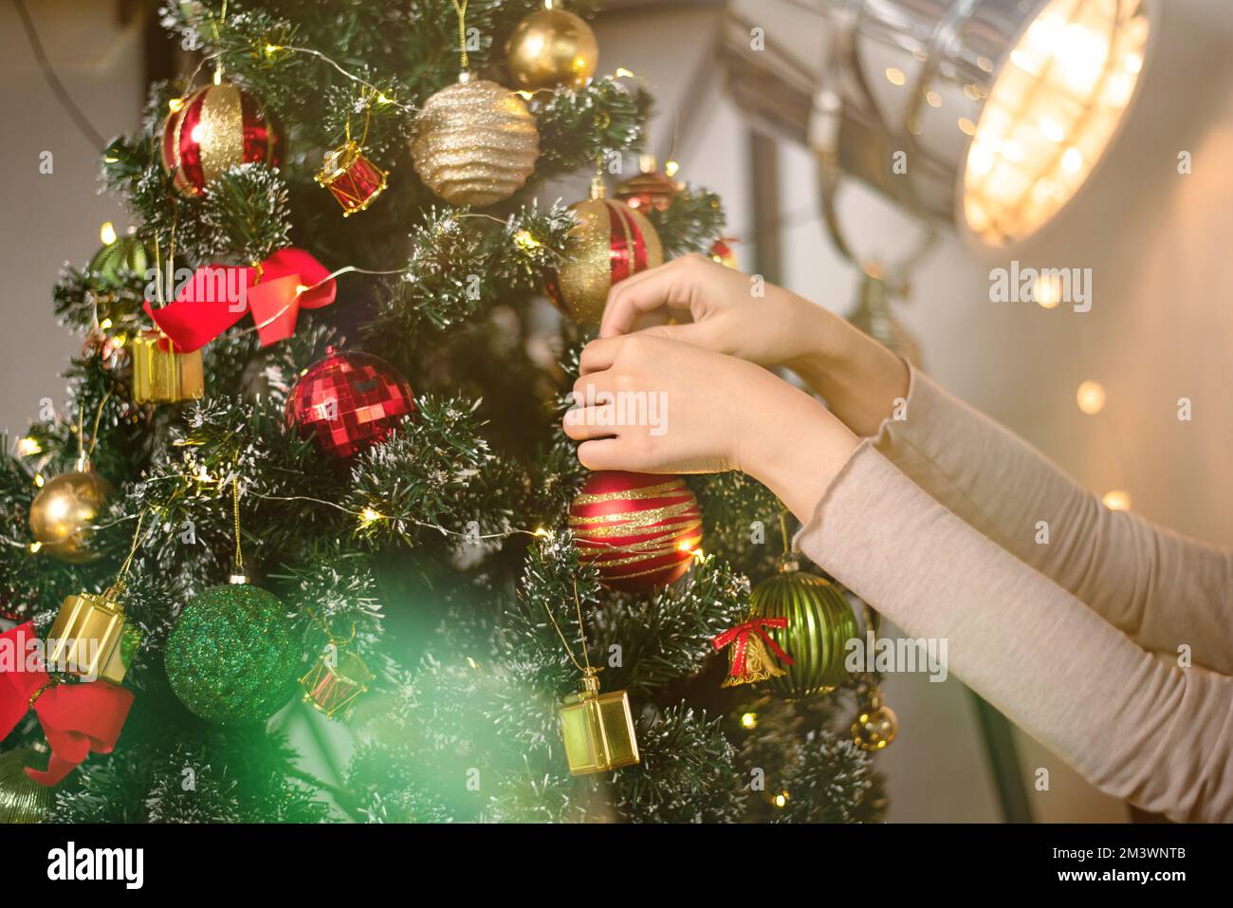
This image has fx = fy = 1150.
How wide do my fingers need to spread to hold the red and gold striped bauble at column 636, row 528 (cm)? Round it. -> 7
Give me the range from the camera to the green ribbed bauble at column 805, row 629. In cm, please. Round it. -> 68
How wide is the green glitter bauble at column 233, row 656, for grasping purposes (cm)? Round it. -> 7
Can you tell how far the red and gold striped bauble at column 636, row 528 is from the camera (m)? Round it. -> 0.63
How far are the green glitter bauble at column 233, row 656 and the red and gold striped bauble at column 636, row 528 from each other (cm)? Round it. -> 22
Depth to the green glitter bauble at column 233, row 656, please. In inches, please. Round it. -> 24
